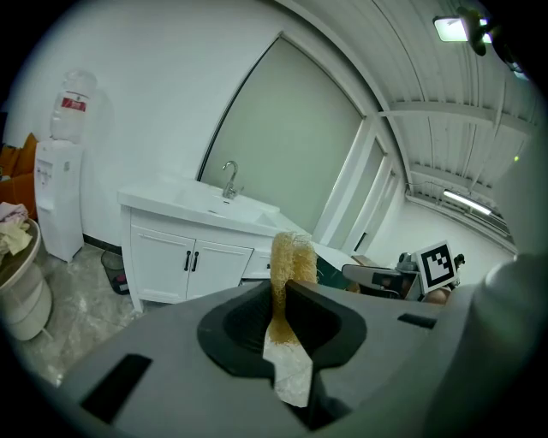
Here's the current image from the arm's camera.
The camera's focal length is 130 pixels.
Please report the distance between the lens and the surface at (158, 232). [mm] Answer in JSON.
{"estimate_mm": 439}
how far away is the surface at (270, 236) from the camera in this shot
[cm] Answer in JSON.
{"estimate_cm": 69.4}
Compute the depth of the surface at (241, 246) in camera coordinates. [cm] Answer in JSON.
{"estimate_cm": 64.7}
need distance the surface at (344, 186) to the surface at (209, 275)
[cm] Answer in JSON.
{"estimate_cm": 178.4}
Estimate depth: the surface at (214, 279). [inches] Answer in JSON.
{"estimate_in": 25.6}
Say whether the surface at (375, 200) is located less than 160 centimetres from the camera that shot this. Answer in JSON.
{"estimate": false}
